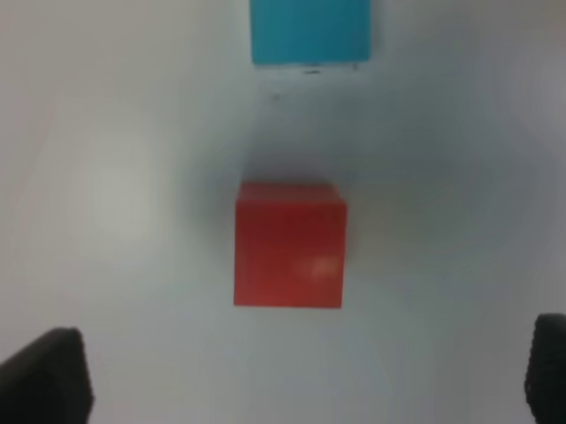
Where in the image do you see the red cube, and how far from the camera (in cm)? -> (290,244), 19.7 centimetres
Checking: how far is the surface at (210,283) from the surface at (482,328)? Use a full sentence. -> Measured in 3D, the distance from the surface at (210,283) to the surface at (482,328) is 12.8 centimetres.
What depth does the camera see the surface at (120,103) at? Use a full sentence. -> The camera sees the surface at (120,103) at a depth of 22.5 centimetres.
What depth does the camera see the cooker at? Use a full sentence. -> I don't see any cooker in this image.
